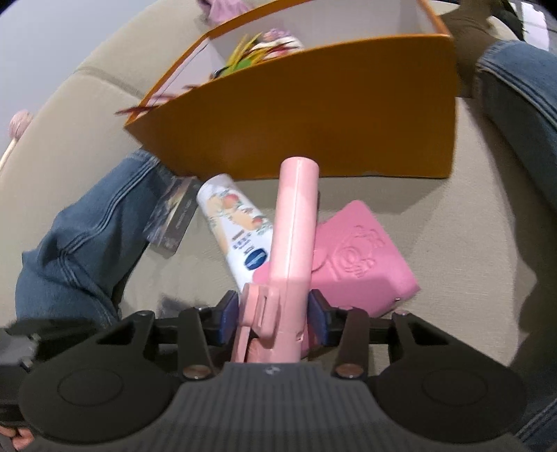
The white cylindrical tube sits 0.224 metres from the camera.
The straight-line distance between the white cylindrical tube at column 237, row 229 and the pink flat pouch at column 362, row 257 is 0.111 metres.
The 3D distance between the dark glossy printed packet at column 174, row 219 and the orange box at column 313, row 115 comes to 0.188 metres.
